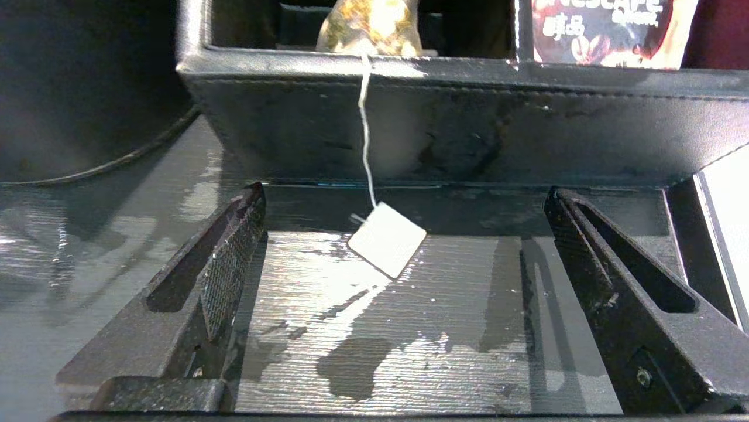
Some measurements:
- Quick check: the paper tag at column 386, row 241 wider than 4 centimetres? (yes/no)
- no
